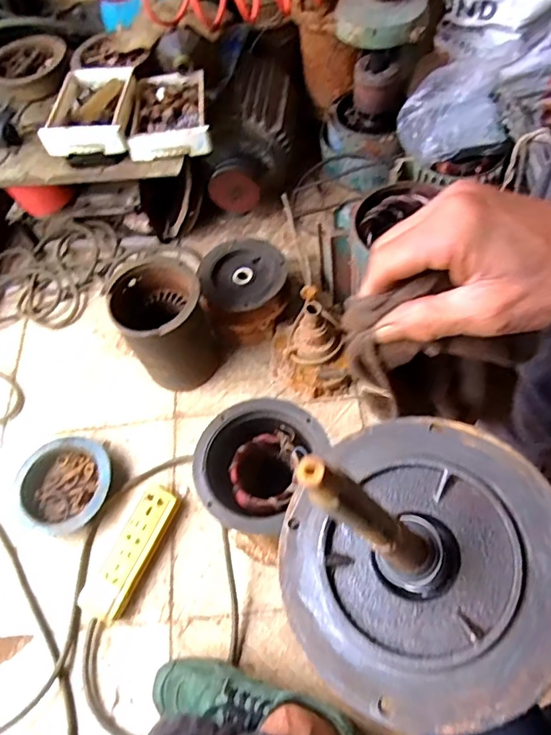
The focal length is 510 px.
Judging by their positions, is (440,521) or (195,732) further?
(195,732)

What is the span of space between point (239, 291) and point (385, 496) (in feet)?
1.960

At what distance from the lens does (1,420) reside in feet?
2.955

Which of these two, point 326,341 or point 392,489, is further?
point 326,341

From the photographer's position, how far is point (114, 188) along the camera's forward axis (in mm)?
941

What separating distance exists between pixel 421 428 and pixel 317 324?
0.491 metres

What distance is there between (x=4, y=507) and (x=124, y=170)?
1.875ft

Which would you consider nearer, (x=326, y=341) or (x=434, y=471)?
(x=434, y=471)

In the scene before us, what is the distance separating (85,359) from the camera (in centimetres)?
94.2

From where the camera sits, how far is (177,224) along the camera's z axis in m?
1.019

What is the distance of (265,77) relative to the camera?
1.010 m

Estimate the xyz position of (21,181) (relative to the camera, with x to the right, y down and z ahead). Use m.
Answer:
(-0.430, -0.315, 0.872)

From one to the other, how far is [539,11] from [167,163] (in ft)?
2.154

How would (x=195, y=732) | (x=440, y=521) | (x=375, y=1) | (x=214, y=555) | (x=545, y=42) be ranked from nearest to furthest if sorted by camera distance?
(x=440, y=521) < (x=195, y=732) < (x=214, y=555) < (x=375, y=1) < (x=545, y=42)

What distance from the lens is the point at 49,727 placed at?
26.01 inches

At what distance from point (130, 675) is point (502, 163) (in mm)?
935

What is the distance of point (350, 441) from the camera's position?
0.990 ft

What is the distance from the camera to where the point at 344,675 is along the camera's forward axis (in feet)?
0.827

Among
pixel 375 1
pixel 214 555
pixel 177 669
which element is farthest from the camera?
pixel 375 1

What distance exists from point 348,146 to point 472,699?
94.8 centimetres

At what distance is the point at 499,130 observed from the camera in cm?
82.2

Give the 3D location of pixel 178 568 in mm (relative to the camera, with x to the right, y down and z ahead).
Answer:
(-140, 289, 740)

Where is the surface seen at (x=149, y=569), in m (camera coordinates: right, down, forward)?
(-0.183, 0.293, 0.746)
